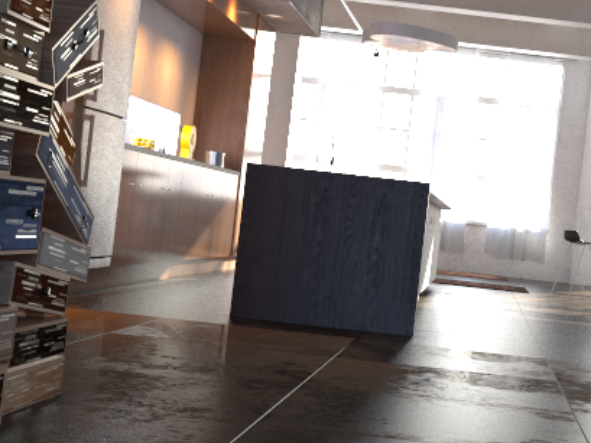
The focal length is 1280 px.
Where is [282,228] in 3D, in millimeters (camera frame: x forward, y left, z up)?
(8062, 74, -45)

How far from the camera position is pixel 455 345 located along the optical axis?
759 centimetres

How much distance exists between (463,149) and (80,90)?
57.8ft

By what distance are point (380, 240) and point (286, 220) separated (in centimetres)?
59

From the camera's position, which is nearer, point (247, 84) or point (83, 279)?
point (83, 279)

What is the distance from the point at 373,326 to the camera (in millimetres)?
7975

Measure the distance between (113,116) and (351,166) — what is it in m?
12.9

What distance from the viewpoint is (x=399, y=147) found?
71.5 feet

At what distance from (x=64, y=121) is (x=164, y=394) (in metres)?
1.00

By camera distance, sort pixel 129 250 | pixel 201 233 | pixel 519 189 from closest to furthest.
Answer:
pixel 129 250
pixel 201 233
pixel 519 189

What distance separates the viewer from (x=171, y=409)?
4309 millimetres

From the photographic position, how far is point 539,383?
602 cm

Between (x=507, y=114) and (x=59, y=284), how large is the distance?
17723mm

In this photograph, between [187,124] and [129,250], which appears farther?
[187,124]

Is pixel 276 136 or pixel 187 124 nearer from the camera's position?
pixel 187 124

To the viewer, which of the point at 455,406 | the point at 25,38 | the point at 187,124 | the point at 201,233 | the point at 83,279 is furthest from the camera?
the point at 187,124

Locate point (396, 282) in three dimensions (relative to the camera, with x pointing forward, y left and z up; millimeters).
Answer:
(7959, -625, -377)

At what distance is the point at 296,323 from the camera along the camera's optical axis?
8037mm

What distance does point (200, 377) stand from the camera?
5.15 meters

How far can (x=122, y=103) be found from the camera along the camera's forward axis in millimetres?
9008

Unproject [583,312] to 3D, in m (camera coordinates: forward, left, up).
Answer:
(12.68, -2.89, -0.92)

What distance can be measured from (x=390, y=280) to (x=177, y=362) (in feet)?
8.71

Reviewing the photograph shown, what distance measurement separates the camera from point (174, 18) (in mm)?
12536
